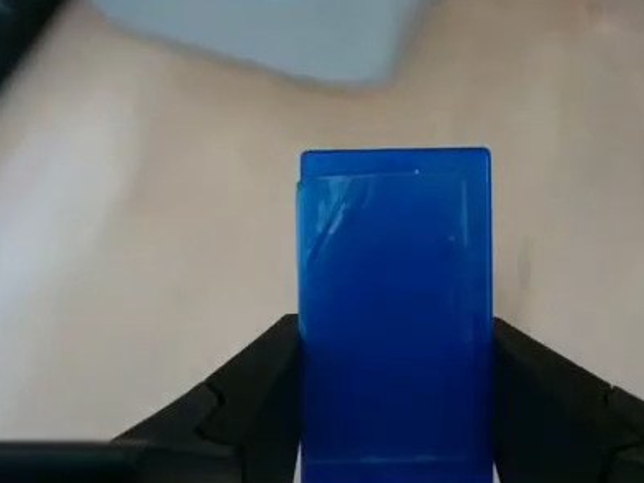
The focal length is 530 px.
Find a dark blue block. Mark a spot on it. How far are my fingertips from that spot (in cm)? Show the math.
Where the fingertips would meet: at (387, 340), depth ~ 11.0 cm
Dark blue block: at (393, 202), depth ~ 9.6 cm
Forward = object depth - fingertip depth = 9.6 - 11.0 = -1.4 cm
Right of the fingertips ~ 0.0 cm
Down from the fingertips ~ -2.7 cm
Total distance = sqrt(forward**2 + right**2 + down**2) = sqrt((-1.4)**2 + 0.0**2 + (-2.7)**2) = 3.0 cm
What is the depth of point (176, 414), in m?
0.07
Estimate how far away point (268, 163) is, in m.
0.26
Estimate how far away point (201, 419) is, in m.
0.06
